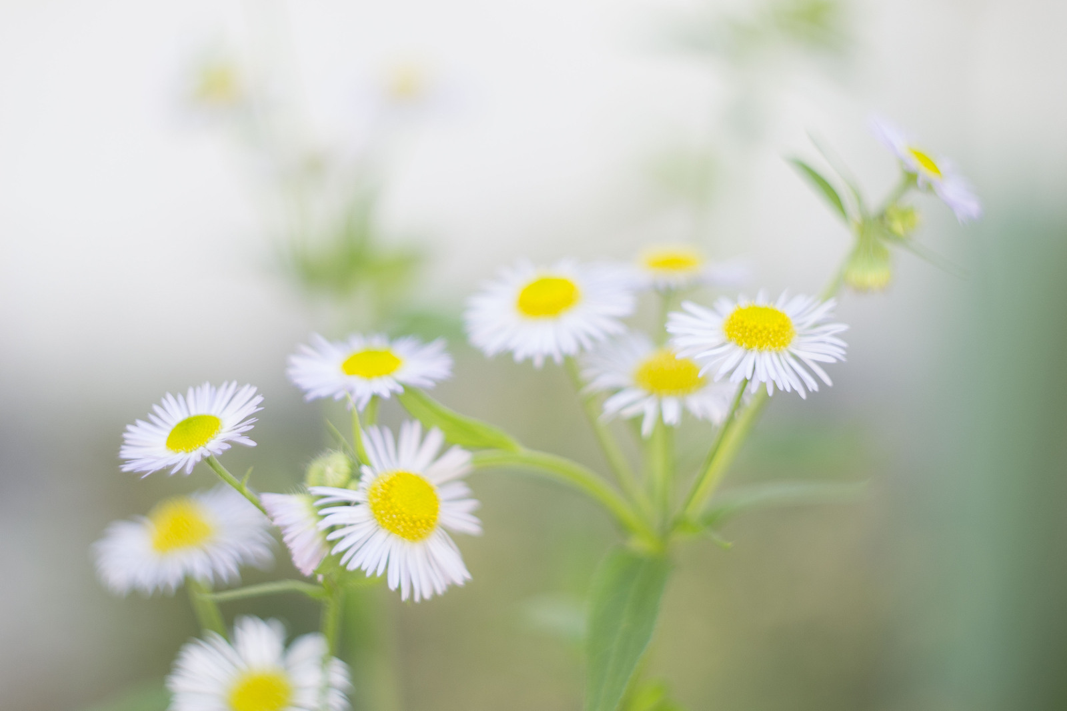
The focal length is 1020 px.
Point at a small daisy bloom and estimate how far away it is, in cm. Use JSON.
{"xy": [403, 511], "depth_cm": 10.1}
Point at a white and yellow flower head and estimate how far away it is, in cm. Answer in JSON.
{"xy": [761, 341], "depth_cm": 10.6}
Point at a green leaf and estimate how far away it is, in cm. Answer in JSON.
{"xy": [778, 497], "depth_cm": 12.3}
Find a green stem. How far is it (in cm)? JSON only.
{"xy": [574, 479], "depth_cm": 11.6}
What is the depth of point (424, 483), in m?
0.104
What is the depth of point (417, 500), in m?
0.102
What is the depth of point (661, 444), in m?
0.121
